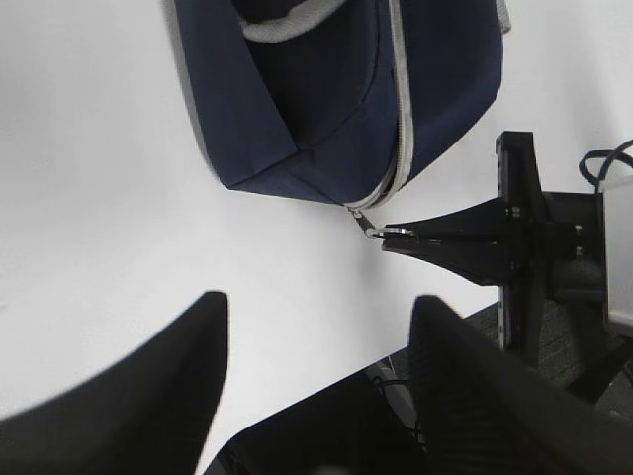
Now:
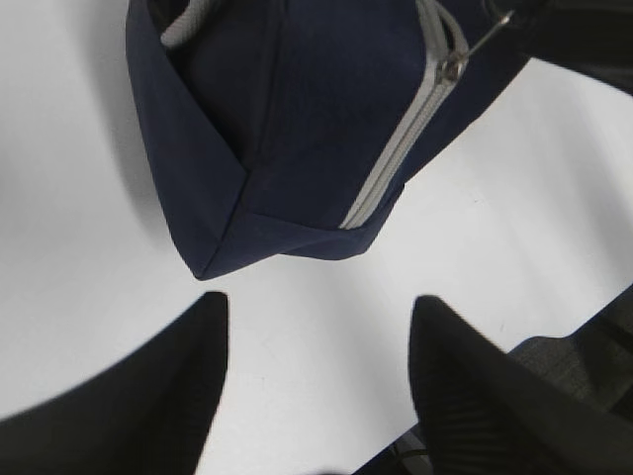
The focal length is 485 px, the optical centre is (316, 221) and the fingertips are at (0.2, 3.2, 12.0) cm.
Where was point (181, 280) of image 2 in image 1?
[208, 186]
